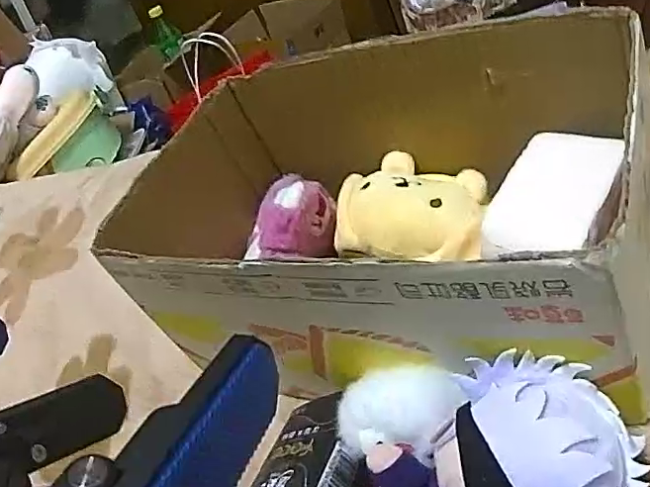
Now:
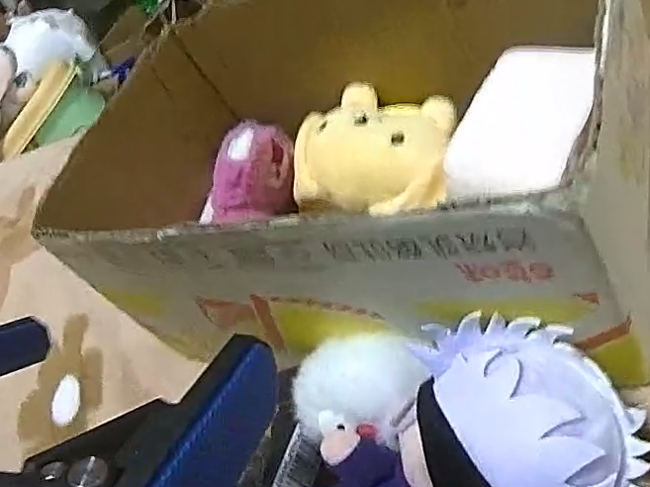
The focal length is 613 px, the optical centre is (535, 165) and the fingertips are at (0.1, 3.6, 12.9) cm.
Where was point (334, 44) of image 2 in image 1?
[379, 113]
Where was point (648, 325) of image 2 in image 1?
[648, 372]
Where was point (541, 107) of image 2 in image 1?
[566, 184]
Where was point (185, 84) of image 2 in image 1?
[236, 134]
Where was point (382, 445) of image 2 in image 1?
[418, 460]
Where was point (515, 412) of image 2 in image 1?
[541, 431]
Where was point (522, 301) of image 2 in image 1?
[553, 341]
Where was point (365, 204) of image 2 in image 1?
[402, 258]
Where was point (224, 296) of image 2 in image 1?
[279, 324]
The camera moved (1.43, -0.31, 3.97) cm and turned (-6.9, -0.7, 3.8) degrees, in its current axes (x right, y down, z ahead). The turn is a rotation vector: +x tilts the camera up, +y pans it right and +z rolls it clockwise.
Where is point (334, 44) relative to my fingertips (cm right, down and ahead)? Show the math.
Match in image 1: (379, 113)
Lens distortion: too large to triangulate
Depth ≈ 28.1 cm
Right of the camera ≈ -9.7 cm
Down from the camera ≈ -5.9 cm
Offset = (right, down, depth) − fingertips = (-9.7, -5.9, 28.1) − (0.1, 3.6, 12.9) = (-9.8, -9.5, 15.2) cm
Between the fingers? no
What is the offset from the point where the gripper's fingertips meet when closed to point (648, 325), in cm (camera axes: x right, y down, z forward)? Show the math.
Match in image 1: (648, 372)
Lens distortion: too large to triangulate
Depth ≈ 18.6 cm
Right of the camera ≈ 3.6 cm
Down from the camera ≈ 5.0 cm
Offset = (right, down, depth) − fingertips = (3.6, 5.0, 18.6) − (0.1, 3.6, 12.9) = (3.5, 1.4, 5.7) cm
Between the fingers? no
